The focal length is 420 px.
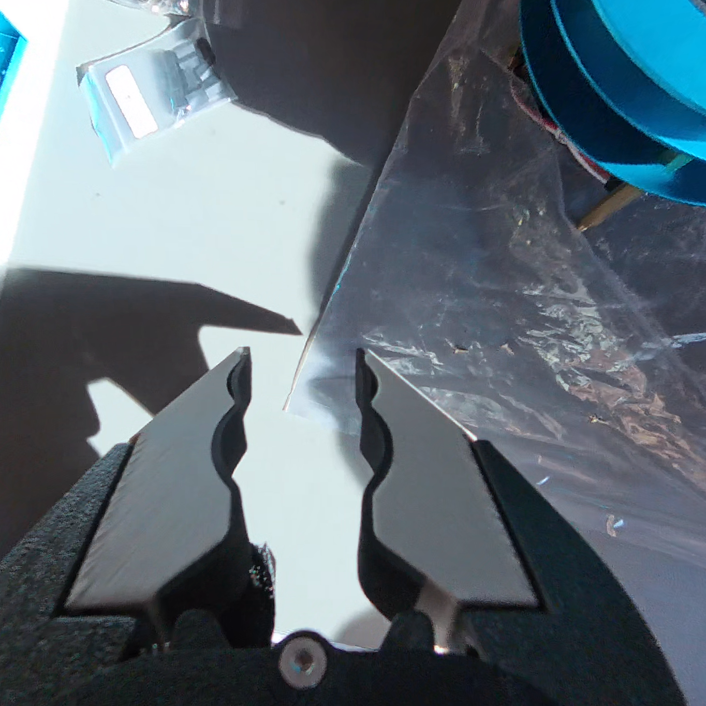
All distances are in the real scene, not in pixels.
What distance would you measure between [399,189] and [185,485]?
0.147m

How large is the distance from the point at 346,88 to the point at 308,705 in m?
0.203

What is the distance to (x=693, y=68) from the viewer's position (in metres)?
0.104

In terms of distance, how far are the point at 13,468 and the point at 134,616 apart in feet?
0.533

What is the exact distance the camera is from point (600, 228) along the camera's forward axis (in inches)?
7.03

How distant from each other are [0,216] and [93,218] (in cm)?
4.3

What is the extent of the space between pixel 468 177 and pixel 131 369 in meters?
0.160

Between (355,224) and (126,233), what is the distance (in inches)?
3.88

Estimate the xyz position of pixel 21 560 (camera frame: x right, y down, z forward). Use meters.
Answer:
(-0.054, 0.033, 0.059)

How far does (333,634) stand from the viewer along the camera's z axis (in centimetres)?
16.1

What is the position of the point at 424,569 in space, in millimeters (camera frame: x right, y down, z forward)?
(11, 35, 65)

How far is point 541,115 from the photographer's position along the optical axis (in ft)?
0.593

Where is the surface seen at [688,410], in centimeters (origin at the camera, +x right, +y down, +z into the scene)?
(12.6, 2.4, 17.2)

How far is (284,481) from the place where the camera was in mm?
167

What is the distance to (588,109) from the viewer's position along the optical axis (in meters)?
0.133

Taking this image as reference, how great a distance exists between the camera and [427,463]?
8.8 cm

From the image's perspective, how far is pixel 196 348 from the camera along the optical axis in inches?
6.77

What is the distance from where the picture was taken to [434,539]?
71 millimetres
